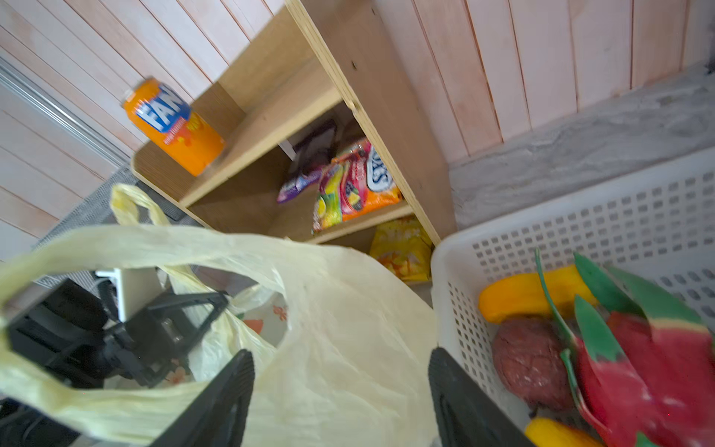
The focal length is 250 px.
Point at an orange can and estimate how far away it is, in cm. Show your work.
Position in the image: (155, 107)
Edge pixels: (156, 143), (190, 106)
Size in pixels = √((190 - 156)² + (143 - 106)²) = 50 px
Real size ≈ 6.2 cm
Distance from the camera = focal length · real size / size in pixels = 250 · 6.2 / 50 = 31.0 cm
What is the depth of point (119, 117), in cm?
67.8
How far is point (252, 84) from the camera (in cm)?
48.6
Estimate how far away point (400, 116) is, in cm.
32.0
